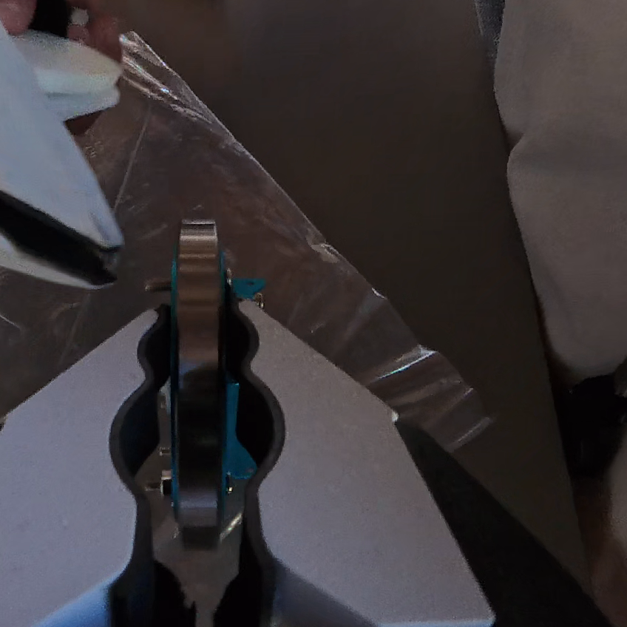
The distance between the camera and pixel (506, 273) comes out to 25.3 cm.
The depth of pixel (509, 503) is 20.2 cm.
The z-distance from the camera to pixel (8, 126) is 12.4 cm.
Of the two, pixel (546, 495) and pixel (351, 336), the farther is pixel (351, 336).
From the lens, pixel (477, 370) is about 22.8 cm away.
The z-distance from the camera to pixel (180, 69) is 32.7 cm.
